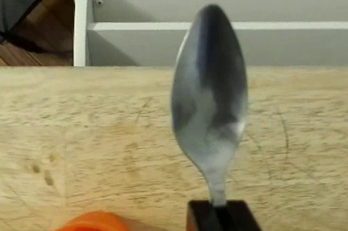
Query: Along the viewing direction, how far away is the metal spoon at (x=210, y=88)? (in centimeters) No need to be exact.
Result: Roughly 15cm.
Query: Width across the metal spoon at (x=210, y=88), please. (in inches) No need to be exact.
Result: Roughly 1in.
